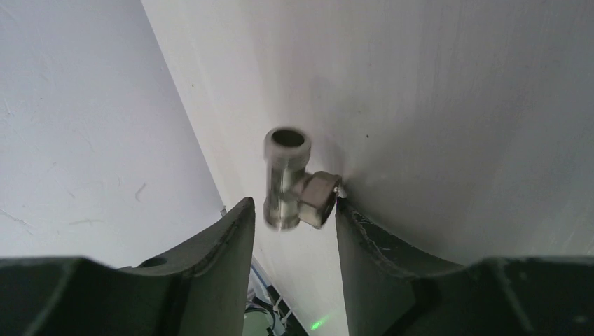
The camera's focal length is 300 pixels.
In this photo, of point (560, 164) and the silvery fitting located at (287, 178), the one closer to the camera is point (560, 164).
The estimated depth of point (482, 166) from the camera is 76 mm.
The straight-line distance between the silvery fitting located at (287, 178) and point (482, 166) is 69 mm.
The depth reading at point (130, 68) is 423 mm.
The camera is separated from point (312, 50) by 116 mm.
